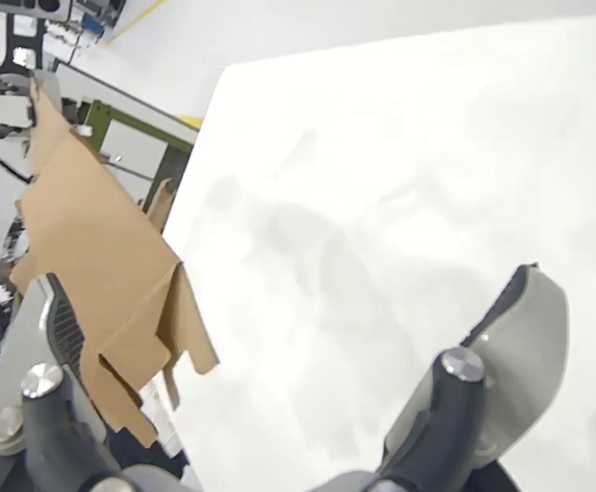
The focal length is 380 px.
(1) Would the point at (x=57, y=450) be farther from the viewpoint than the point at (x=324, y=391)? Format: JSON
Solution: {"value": false}
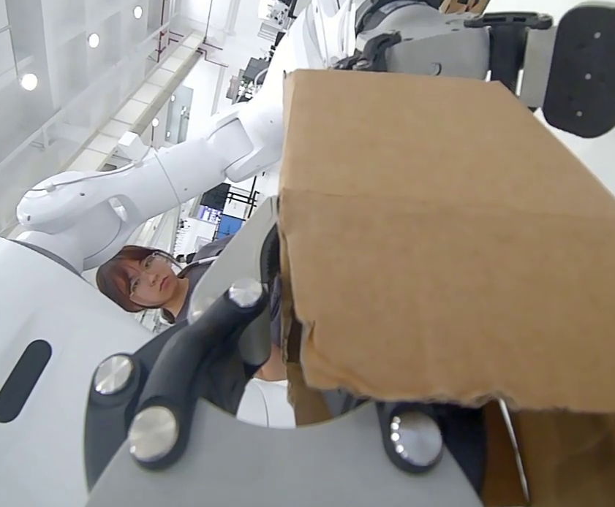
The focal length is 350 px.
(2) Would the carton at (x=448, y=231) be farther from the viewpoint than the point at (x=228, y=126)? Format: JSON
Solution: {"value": false}
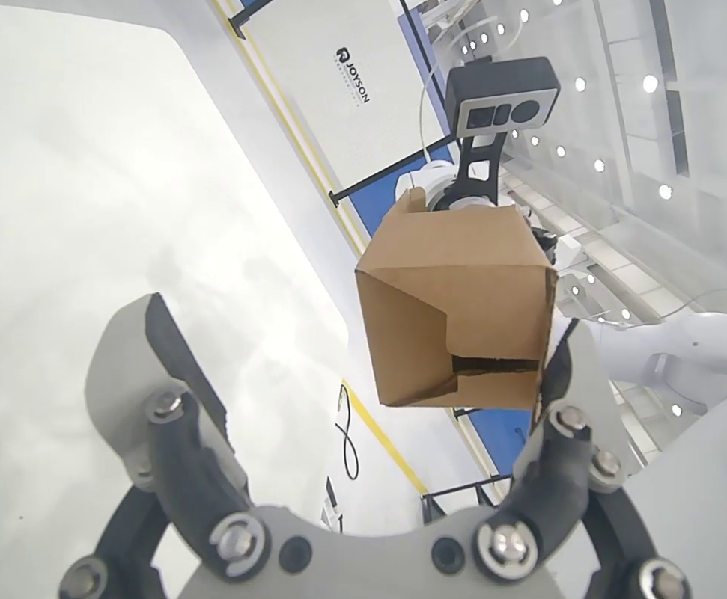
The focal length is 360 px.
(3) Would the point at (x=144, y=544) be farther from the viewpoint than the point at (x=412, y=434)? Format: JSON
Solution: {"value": false}
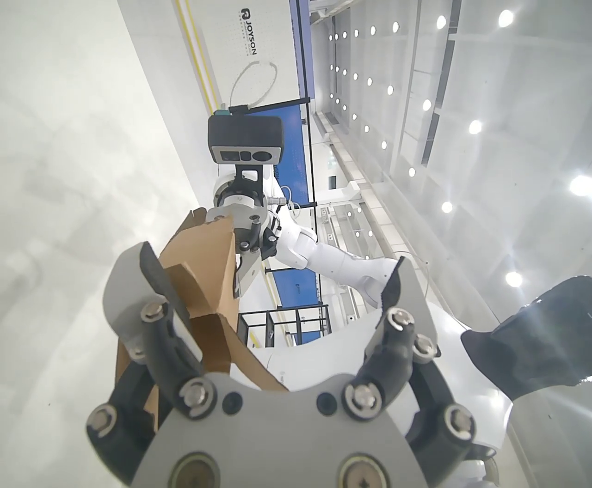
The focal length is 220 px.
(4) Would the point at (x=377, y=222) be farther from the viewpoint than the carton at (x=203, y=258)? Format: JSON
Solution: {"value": true}
